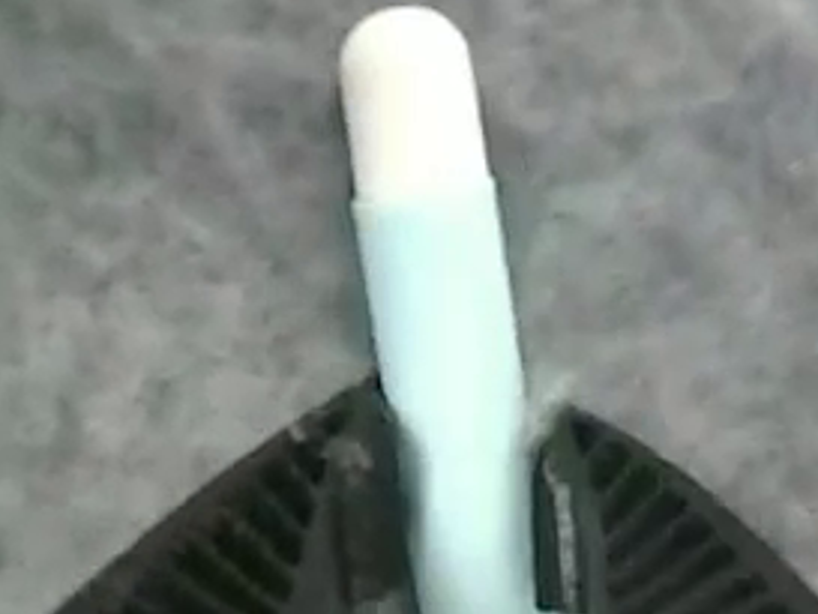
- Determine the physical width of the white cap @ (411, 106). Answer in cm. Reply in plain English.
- About 1.3 centimeters.
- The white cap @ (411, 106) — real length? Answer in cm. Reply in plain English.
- It measures roughly 1.8 centimeters.
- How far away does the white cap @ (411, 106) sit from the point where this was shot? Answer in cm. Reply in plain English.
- The depth is 13.1 centimeters.
